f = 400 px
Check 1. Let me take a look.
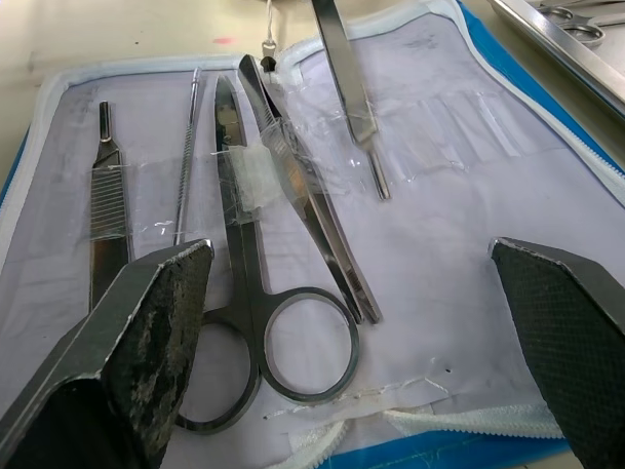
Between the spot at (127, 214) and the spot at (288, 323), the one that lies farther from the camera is the spot at (127, 214).
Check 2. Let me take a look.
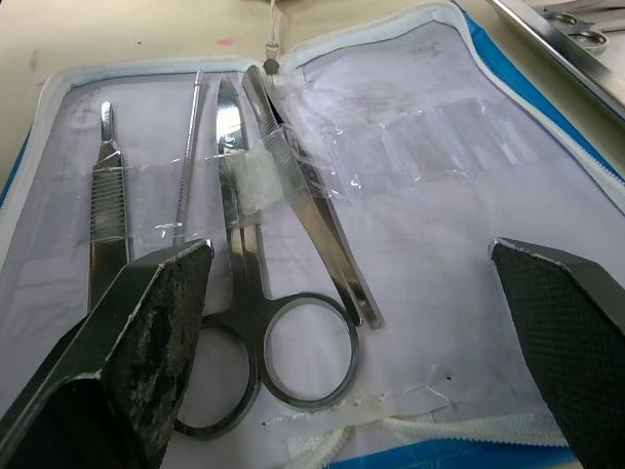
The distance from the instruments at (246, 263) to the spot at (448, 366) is 5 centimetres.
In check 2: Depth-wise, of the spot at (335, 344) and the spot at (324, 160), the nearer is the spot at (335, 344).
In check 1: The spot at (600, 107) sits 13 centimetres from the camera.
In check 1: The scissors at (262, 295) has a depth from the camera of 10 centimetres.
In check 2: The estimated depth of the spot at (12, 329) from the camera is 10 centimetres.
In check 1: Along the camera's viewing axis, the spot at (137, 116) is 15 centimetres out.
